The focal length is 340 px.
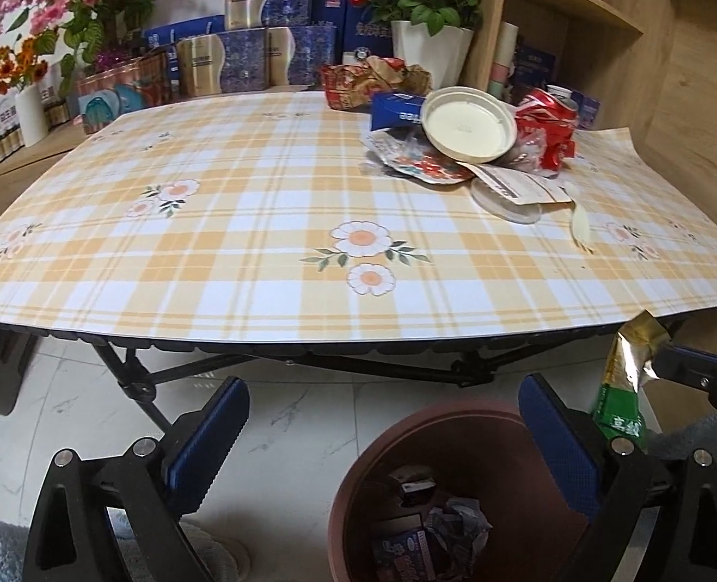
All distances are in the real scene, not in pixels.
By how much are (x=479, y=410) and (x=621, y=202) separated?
0.32m

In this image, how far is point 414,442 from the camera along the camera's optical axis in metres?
0.30

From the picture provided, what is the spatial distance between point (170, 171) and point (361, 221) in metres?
0.21

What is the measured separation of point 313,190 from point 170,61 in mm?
780

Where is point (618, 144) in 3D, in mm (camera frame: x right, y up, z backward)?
(651, 368, -598)

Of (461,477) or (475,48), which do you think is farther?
(475,48)

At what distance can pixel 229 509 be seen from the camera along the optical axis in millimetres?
481

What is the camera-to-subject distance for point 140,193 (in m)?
0.25

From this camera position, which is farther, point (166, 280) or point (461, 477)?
point (461, 477)

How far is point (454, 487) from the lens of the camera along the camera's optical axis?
0.41 m

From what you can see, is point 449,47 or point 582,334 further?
point 449,47

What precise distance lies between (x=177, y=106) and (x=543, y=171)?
0.62 meters

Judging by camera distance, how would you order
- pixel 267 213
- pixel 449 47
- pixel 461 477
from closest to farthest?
pixel 267 213, pixel 461 477, pixel 449 47

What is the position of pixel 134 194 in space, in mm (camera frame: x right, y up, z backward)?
(-210, 86, -251)

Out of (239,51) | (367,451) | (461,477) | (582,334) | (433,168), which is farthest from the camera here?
(239,51)

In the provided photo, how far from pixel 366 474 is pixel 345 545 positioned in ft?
0.22

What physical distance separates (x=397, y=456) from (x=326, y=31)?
2.854 feet

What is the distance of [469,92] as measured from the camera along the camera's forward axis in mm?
282

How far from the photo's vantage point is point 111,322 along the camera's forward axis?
15.1 centimetres

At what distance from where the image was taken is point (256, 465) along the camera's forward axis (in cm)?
54.8

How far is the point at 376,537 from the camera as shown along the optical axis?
377 millimetres

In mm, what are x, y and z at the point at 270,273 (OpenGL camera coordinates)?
(-51, 10, -188)

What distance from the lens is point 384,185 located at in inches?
10.74
